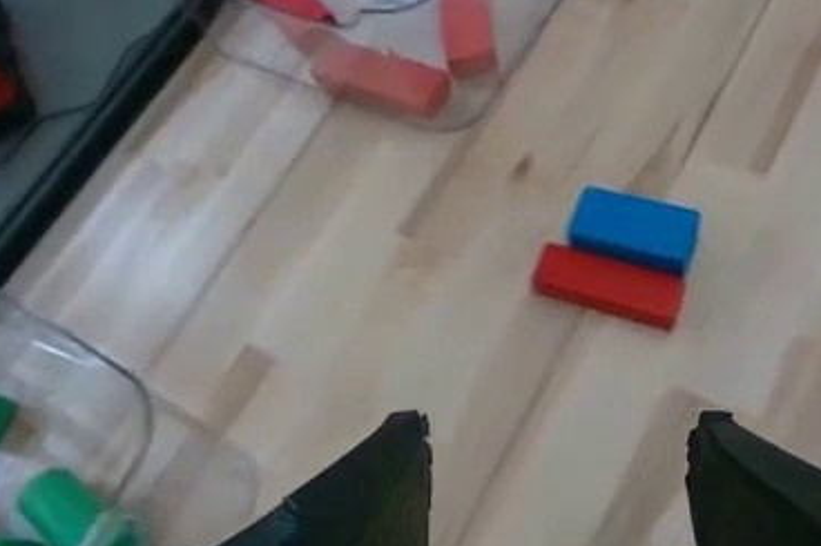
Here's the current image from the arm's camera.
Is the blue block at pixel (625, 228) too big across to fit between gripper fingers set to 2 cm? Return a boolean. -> true
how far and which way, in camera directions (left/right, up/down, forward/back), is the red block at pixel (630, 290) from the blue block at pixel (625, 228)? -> right: 0.2 cm; down: 3.1 cm; forward: 0.1 cm
